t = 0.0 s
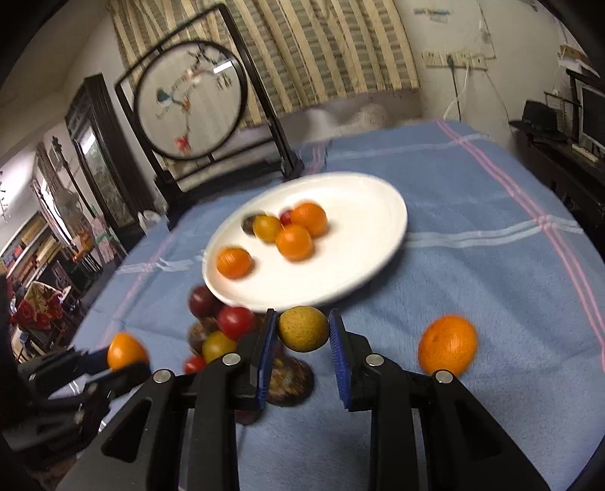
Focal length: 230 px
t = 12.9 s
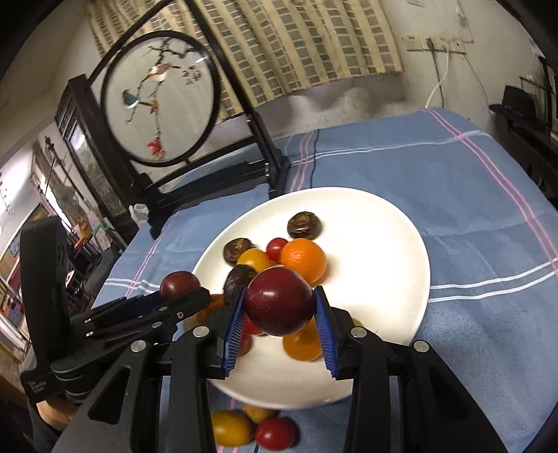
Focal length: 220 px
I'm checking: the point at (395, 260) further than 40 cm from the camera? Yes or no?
no
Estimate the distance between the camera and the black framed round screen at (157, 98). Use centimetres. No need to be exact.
30 cm
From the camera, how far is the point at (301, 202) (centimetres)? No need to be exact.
29 cm
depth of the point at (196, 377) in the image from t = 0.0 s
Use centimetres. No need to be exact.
7 cm
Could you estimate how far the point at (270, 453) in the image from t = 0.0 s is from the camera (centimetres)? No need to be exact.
12 cm
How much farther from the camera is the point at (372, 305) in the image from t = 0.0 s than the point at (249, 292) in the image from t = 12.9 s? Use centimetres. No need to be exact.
9 cm
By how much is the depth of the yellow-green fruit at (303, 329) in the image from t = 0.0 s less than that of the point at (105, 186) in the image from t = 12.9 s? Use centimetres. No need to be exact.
112 cm
